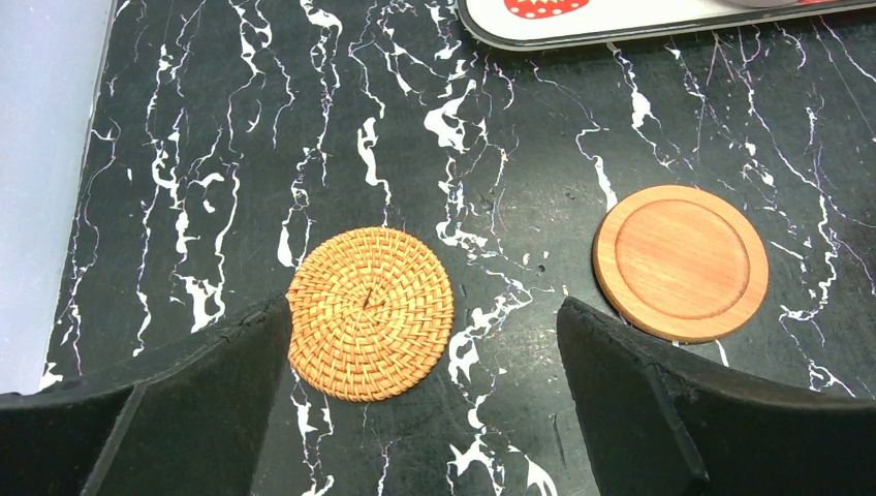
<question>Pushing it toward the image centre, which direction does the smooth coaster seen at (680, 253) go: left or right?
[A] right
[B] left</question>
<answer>B</answer>
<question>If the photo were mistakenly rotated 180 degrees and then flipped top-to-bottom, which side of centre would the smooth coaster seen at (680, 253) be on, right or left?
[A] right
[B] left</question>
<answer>B</answer>
